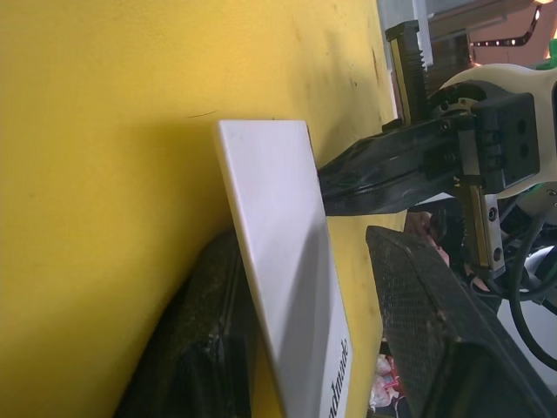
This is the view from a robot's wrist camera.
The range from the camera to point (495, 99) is 5.2 inches.
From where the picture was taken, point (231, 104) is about 3.6 inches away.
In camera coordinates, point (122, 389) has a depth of 2.3 inches.
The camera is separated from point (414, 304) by 2.6 inches.
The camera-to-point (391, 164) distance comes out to 4.8 inches.
